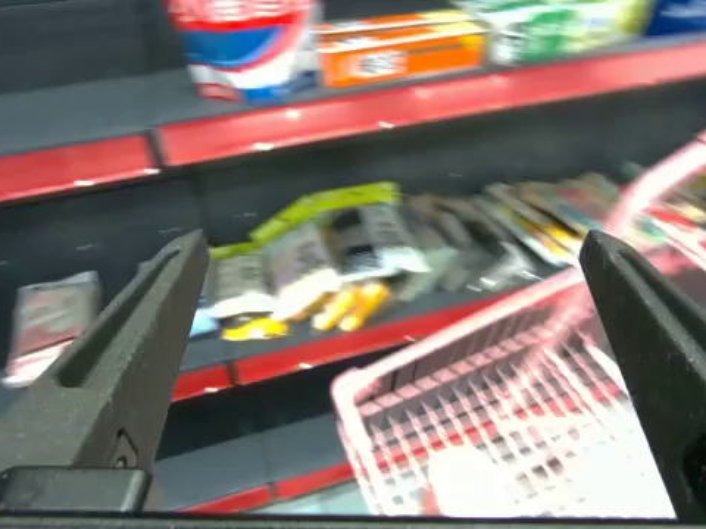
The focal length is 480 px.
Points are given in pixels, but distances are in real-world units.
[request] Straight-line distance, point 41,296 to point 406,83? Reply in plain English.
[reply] Point 406,83 lies at a distance from point 41,296 of about 75 cm.
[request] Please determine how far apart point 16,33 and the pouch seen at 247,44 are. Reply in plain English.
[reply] The real-world distance between point 16,33 and the pouch seen at 247,44 is approximately 43 cm.
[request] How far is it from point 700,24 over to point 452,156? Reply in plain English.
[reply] The straight-line distance between point 700,24 and point 452,156 is 46 cm.
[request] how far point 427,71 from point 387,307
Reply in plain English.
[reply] Going straight from point 427,71 to point 387,307 covers 41 cm.
